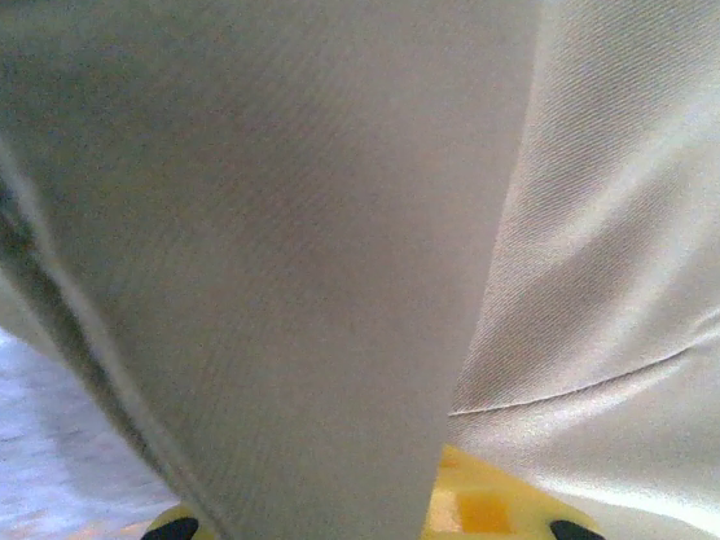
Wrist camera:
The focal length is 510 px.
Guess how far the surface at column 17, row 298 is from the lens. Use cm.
around 6.4 cm
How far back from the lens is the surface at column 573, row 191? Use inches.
around 3.4 in
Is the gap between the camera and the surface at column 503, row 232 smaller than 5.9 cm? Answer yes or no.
no
